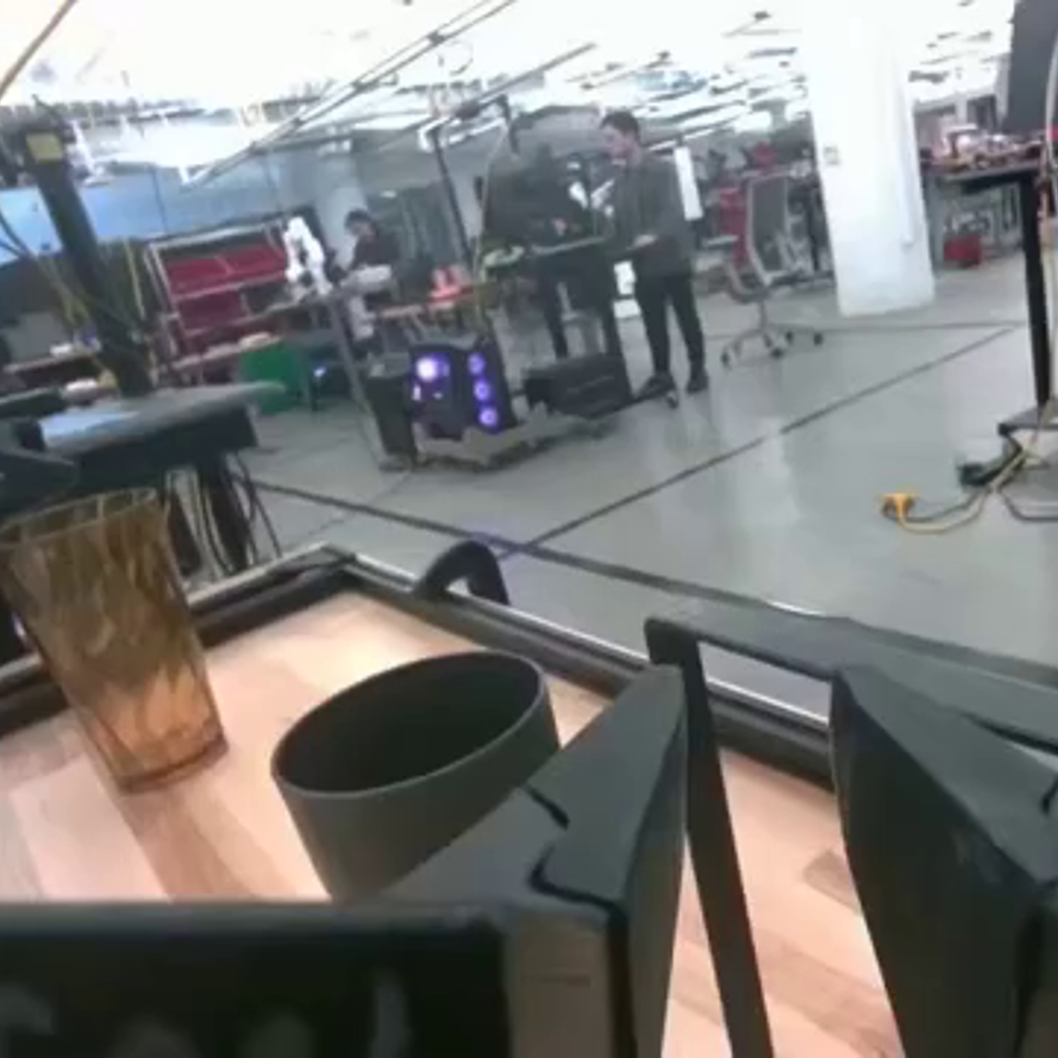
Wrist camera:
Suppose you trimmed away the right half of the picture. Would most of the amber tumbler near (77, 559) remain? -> yes
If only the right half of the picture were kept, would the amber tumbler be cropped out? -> yes
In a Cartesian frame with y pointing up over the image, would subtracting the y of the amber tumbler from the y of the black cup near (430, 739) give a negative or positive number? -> negative
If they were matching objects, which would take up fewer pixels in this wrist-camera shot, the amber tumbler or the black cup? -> the amber tumbler
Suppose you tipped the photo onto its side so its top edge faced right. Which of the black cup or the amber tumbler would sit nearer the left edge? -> the black cup
